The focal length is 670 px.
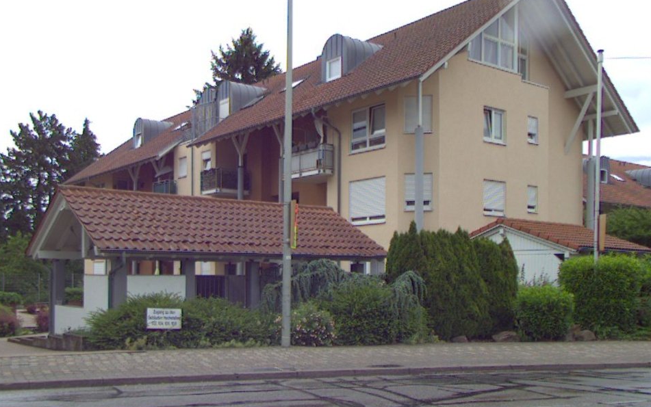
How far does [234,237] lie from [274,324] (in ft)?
8.11

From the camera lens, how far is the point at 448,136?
1040 inches

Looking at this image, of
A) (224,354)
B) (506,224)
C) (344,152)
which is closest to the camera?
(224,354)

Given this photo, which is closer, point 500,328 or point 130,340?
point 130,340

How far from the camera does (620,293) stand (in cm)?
1793

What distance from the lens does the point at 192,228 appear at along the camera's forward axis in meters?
15.4

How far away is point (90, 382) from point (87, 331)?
4.20 metres

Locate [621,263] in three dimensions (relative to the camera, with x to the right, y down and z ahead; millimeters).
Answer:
(7297, 1488, 18028)

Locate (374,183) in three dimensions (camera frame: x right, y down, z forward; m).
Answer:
(1.81, -0.70, 26.60)

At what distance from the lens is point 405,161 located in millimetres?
25841

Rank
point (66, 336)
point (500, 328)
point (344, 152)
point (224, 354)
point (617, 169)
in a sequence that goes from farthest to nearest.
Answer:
point (617, 169)
point (344, 152)
point (500, 328)
point (66, 336)
point (224, 354)

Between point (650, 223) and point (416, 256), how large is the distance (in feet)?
73.6

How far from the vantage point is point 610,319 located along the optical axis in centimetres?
1768

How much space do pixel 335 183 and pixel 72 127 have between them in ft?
182

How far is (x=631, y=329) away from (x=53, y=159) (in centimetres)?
6602

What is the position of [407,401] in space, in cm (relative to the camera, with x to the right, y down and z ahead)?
(191, 450, 1599)

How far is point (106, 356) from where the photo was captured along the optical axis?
10.4 m

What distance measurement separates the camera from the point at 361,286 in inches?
610

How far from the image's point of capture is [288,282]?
15753mm

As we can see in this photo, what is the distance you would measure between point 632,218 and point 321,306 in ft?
85.8

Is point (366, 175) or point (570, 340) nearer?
point (570, 340)

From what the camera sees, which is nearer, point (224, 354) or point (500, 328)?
point (224, 354)

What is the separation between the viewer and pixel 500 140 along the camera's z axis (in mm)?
28611
